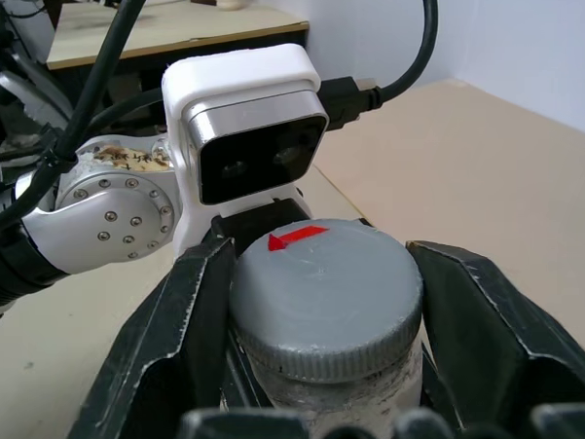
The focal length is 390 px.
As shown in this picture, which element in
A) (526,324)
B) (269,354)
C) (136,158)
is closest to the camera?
(526,324)

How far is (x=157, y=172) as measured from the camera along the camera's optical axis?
17.7 cm

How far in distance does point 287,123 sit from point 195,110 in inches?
1.05

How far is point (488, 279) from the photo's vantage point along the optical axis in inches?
2.79

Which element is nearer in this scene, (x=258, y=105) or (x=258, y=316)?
(x=258, y=316)

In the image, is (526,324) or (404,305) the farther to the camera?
(404,305)

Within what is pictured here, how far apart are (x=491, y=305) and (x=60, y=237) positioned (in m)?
0.19

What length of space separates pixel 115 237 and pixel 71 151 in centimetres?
5.9

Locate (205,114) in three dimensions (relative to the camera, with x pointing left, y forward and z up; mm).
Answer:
(24, 108, 30)

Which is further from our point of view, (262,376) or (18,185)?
(18,185)

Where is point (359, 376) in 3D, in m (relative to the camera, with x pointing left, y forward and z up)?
(-0.014, 0.080, -0.033)

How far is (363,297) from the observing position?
0.09 metres

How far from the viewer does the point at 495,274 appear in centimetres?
7.3

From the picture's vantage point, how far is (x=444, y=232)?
0.41 m

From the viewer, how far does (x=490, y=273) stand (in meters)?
0.07

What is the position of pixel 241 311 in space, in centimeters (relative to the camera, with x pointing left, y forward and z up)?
(1.2, 9.0, -2.2)

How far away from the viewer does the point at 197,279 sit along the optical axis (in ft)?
0.24

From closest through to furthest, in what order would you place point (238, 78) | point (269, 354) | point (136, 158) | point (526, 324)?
1. point (526, 324)
2. point (269, 354)
3. point (238, 78)
4. point (136, 158)

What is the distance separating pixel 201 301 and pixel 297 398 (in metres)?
0.03

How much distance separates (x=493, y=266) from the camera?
0.249 ft

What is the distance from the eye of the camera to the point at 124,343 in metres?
0.06

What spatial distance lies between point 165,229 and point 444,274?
0.483 ft
